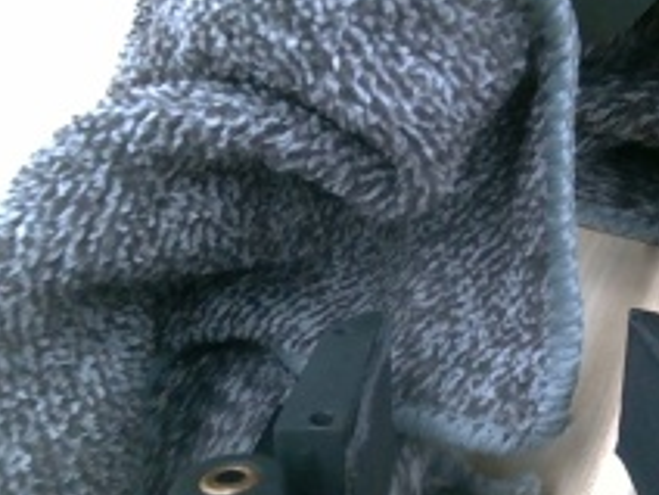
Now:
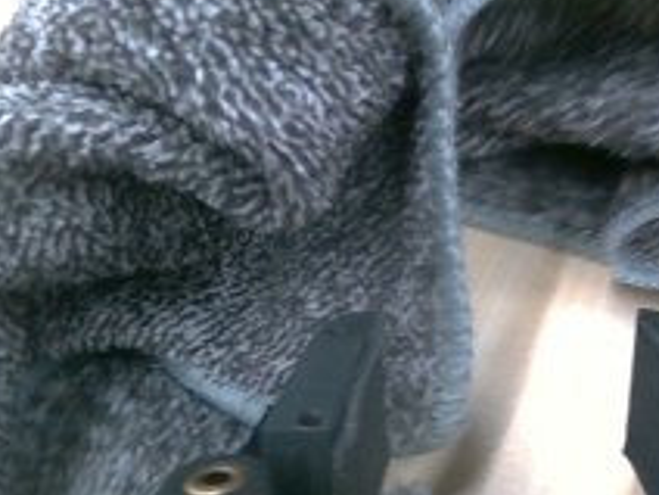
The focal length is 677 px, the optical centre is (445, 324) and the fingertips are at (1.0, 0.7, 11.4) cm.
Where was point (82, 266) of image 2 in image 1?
[210, 258]
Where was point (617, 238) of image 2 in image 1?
out of view
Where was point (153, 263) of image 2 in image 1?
[271, 256]
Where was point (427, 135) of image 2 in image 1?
[545, 120]
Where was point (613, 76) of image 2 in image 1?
out of view
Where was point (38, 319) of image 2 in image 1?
[163, 310]
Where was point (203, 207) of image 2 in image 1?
[324, 198]
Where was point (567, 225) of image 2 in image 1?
out of view
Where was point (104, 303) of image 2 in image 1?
[224, 295]
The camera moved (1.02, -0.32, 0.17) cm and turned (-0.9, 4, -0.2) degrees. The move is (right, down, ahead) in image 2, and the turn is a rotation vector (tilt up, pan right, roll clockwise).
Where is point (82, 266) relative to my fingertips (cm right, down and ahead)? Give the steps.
Same point in image 1: (210, 258)
Lens distortion: small
Without the rotation = (210, 258) rotated by (0.9, -4, 0.2) degrees = (155, 244)
Parallax in x = 155 − 82 = 73 px
Pixels from centre = 155 − 445 = -290 px
Depth = (focal length × move right − pixels from centre × move ahead) ÷ parallax = (677 × 1.02 − (-290) × 0.17) ÷ 73 = (690.54 − (-49.3)) ÷ 73 = 739.84 ÷ 73 = 10.1 cm
Right of the camera = (x − centre x) × depth ÷ focal length = (82 − 445) × 10.1 ÷ 677 = -5.4 cm
Down from the camera = (y − centre y) × depth ÷ focal length = (266 − 324) × 10.1 ÷ 677 = -0.9 cm
Offset = (right, down, depth) − fingertips = (-5.4, -0.9, 10.1) − (1.0, 0.7, 11.4) = (-6.4, -1.6, -1.3) cm
Between the fingers? no
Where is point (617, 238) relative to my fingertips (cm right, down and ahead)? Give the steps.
Same point in image 1: out of view, so can't triangulate
Estimated depth ≈ 14.8 cm
Right of the camera = (x − centre x) × depth ÷ focal length = (617 − 445) × 14.8 ÷ 677 = 3.8 cm
Down from the camera = (y − centre y) × depth ÷ focal length = (238 − 324) × 14.8 ÷ 677 = -1.9 cm
Offset = (right, down, depth) − fingertips = (3.8, -1.9, 14.8) − (1.0, 0.7, 11.4) = (2.8, -2.6, 3.4) cm
Between the fingers? no
